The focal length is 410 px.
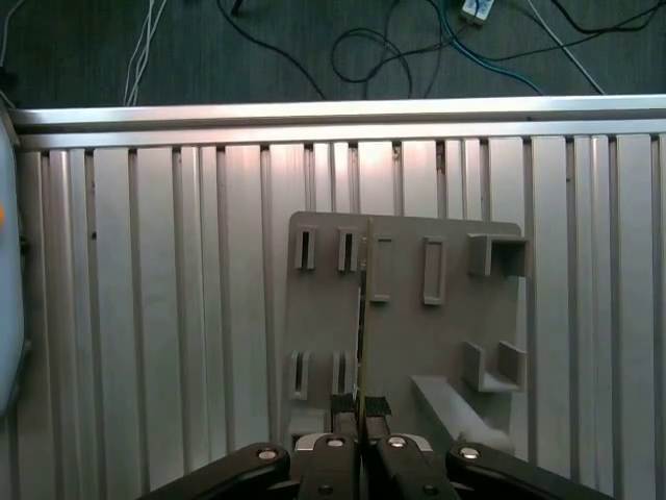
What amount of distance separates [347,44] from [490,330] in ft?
3.513

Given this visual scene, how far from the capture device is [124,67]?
119.9 cm

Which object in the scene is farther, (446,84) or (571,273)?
(446,84)

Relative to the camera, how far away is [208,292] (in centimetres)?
37.2

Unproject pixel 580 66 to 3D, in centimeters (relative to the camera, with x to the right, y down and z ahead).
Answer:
(73.1, -55.8, 119.7)

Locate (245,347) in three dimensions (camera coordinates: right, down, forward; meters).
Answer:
(-0.078, 0.082, 0.372)

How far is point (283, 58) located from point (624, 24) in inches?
39.57

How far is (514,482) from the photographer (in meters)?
0.101

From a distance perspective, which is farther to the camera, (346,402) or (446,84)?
(446,84)

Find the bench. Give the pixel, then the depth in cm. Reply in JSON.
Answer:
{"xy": [157, 311], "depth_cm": 37.1}

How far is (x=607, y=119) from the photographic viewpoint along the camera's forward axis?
1.230 ft

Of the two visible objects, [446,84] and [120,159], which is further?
[446,84]

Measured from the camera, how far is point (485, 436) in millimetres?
234

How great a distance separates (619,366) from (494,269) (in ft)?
0.492

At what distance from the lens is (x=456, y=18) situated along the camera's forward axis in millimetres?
1188

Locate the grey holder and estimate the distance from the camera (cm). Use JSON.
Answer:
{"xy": [416, 344], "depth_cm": 36.6}

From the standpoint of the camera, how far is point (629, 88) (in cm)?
120.1

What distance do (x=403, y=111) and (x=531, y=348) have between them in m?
0.244

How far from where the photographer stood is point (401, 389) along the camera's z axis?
0.367 metres
